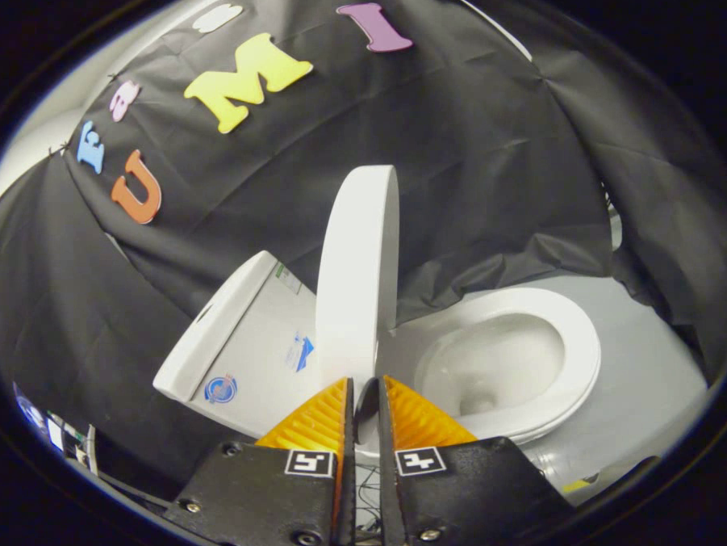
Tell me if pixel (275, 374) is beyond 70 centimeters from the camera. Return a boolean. False
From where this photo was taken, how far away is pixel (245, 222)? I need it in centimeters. 91.7 centimeters.
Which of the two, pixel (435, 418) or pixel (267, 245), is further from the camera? Pixel (267, 245).
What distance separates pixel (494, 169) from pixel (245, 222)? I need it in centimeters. 97.8 centimeters.
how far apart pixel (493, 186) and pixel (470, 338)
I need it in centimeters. 72.6 centimeters.
